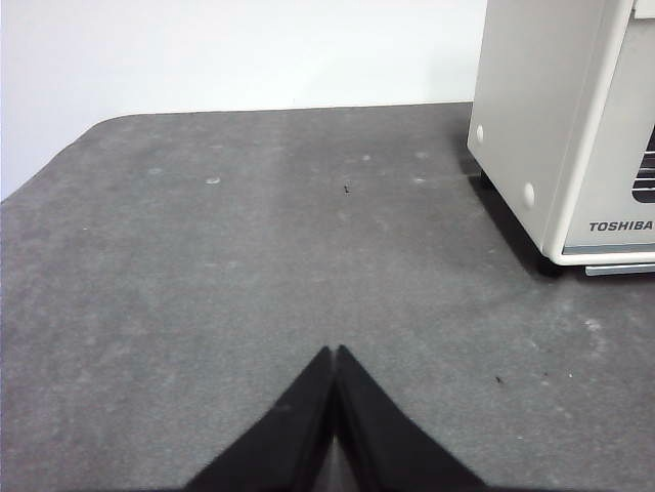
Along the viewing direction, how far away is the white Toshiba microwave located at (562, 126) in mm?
284 millimetres
